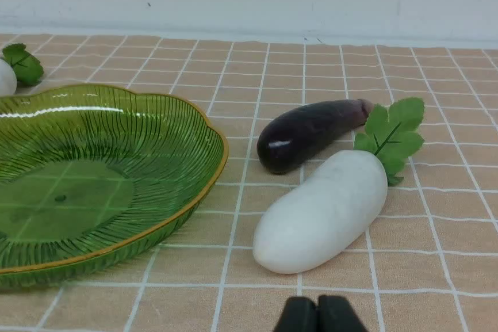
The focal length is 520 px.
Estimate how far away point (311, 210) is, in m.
0.32
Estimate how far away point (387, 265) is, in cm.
34.8
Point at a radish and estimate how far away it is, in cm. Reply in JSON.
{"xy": [318, 218], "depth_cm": 31.5}
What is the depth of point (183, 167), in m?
0.43
